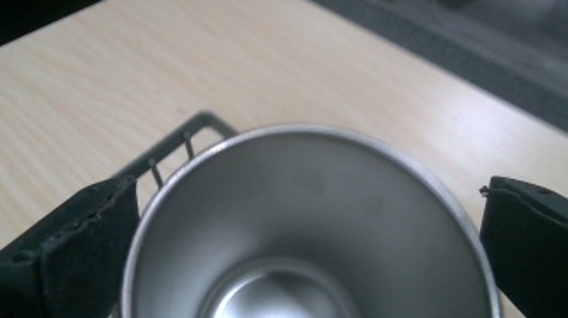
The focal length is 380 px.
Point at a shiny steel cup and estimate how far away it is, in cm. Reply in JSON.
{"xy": [307, 265], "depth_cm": 10.8}
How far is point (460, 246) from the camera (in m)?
0.082
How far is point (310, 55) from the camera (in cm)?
36.0
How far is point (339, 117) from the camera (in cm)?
31.4
